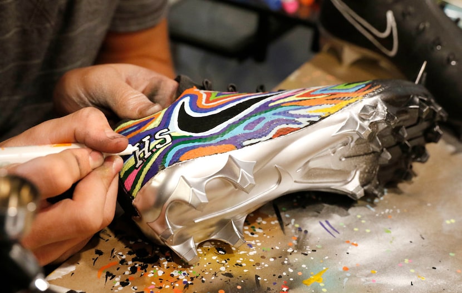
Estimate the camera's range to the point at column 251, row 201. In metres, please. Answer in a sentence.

It's 0.561 m away.

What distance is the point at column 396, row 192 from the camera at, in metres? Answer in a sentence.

The depth is 0.656 m.

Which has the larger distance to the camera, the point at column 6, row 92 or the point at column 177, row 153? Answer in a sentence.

The point at column 6, row 92 is deeper.

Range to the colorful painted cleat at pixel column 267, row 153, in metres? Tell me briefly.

0.551 m.

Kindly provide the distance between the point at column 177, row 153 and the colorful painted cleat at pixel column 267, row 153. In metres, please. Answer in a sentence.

I get 0.075 m.

